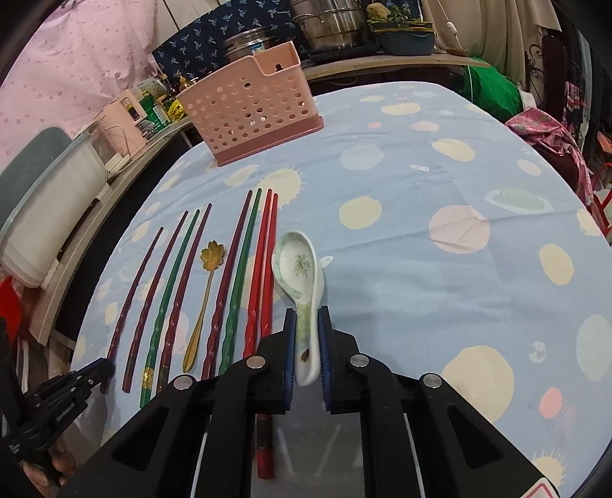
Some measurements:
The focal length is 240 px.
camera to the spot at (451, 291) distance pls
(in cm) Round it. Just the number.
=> 12
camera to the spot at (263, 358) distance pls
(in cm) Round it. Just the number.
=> 8
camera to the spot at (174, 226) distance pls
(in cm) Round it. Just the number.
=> 28
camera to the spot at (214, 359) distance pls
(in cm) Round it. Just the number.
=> 15
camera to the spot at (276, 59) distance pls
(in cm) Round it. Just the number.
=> 27
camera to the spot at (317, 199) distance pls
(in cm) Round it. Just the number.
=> 21
